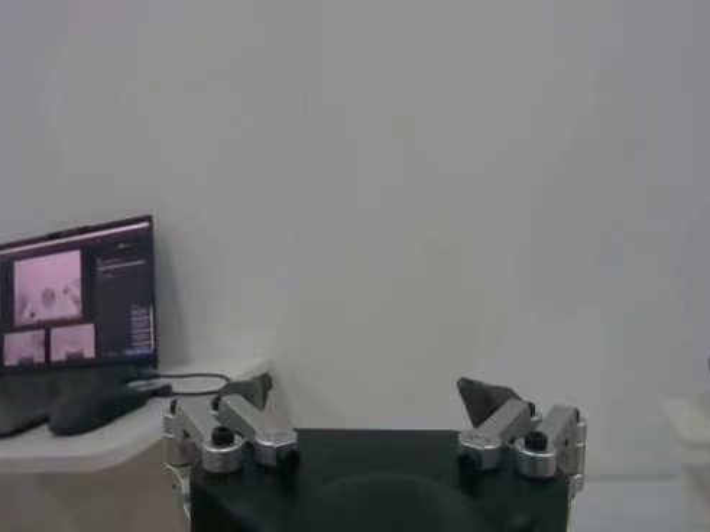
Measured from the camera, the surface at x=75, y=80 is 34.1 inches away.
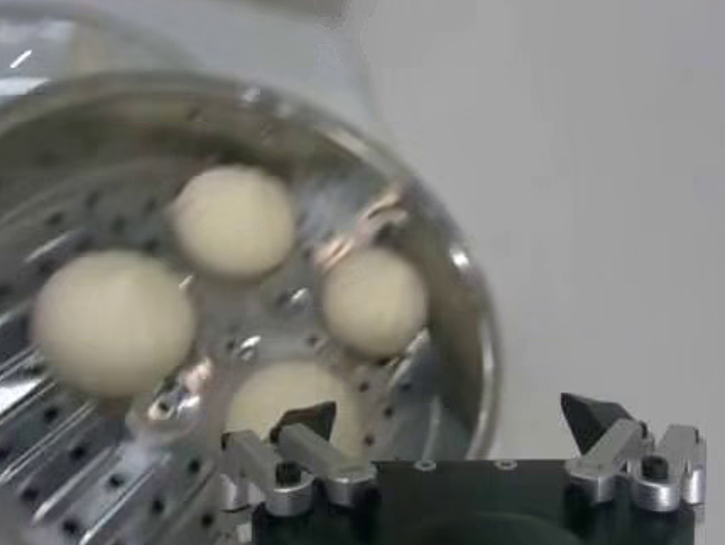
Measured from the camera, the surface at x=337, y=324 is 14.4 inches away.
